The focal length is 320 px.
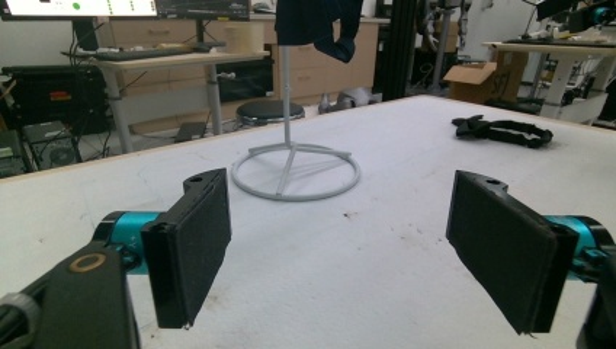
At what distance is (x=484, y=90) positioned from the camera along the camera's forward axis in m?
2.081

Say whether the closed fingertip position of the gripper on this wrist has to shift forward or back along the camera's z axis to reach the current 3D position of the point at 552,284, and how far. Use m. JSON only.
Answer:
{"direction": "back", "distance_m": 0.048}

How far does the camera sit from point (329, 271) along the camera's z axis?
0.206 metres

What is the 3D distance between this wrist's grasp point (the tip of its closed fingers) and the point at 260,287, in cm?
10.8

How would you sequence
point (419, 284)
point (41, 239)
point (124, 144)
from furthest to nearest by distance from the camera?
point (124, 144) > point (41, 239) > point (419, 284)

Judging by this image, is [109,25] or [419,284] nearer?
[419,284]

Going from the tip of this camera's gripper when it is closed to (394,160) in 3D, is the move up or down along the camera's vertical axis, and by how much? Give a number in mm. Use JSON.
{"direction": "up", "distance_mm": 24}

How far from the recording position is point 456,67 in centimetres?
220.6

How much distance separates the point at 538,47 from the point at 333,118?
1.741m

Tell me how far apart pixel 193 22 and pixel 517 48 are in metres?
2.155

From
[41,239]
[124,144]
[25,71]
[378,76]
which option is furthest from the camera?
[378,76]

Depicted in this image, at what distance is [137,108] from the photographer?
5.517 feet

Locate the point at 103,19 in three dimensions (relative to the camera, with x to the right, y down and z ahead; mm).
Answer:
(-922, -697, 1410)

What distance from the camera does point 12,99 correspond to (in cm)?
208.5

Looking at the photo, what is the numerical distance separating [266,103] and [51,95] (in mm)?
1718

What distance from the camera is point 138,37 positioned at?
85.13 inches

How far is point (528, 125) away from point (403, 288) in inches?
16.16

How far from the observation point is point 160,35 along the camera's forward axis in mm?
2236

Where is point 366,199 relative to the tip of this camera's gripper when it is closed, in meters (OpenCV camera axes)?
(0.044, 0.016, 0.176)

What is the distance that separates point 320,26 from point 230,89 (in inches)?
108.77

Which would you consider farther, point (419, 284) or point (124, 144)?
point (124, 144)

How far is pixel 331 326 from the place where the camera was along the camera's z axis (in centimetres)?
16.9

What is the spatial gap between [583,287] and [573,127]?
43.8 centimetres

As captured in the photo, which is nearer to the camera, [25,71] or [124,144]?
[124,144]

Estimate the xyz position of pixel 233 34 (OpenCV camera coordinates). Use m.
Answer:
(-0.382, -0.712, 1.597)

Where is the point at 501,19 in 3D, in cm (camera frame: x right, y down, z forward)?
(231.6, -185.0, 374.0)

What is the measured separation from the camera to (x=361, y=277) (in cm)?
20.2
